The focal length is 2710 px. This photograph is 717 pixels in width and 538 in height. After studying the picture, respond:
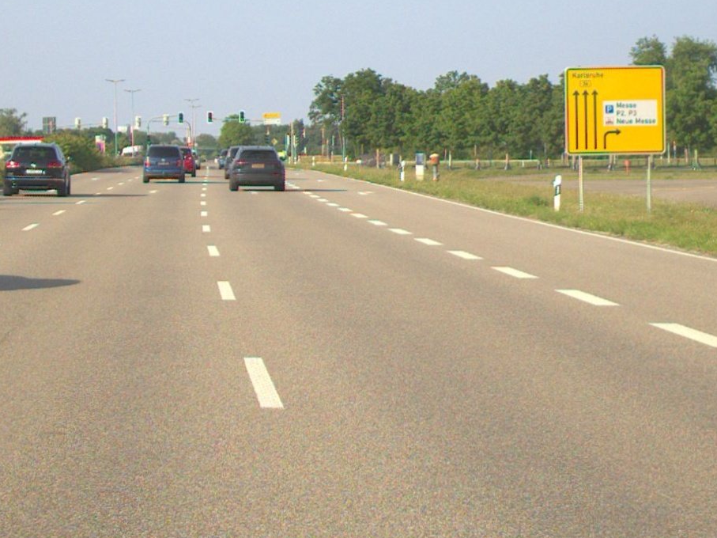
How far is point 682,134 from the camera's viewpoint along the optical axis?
68453 millimetres

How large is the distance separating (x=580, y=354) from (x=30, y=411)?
5.98 metres

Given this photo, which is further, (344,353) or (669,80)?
(669,80)

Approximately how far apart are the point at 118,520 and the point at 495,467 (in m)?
2.75

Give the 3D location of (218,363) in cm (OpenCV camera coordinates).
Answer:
(-101, 68, 1961)

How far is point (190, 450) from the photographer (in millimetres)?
14052

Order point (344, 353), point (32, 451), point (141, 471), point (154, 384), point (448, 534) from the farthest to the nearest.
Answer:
point (344, 353) → point (154, 384) → point (32, 451) → point (141, 471) → point (448, 534)

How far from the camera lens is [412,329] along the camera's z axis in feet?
77.8

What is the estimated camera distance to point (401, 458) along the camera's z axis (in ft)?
45.3

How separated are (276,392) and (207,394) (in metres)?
0.51

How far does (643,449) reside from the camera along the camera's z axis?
14.3 meters

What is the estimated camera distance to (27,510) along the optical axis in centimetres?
1149

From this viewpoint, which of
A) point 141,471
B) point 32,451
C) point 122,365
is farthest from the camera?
point 122,365

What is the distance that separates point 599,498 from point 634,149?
56.7m

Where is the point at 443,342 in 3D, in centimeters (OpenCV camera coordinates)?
(69, 59, 2204)

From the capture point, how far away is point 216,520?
37.0 feet

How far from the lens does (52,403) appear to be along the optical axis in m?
16.6

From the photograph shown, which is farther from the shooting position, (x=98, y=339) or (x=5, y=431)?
(x=98, y=339)

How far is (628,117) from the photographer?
225 ft

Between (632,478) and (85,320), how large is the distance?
11.8 m

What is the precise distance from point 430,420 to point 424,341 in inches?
247

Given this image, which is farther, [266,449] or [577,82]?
[577,82]

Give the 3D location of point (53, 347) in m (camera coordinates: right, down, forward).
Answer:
(-2.37, 0.61, 21.03)
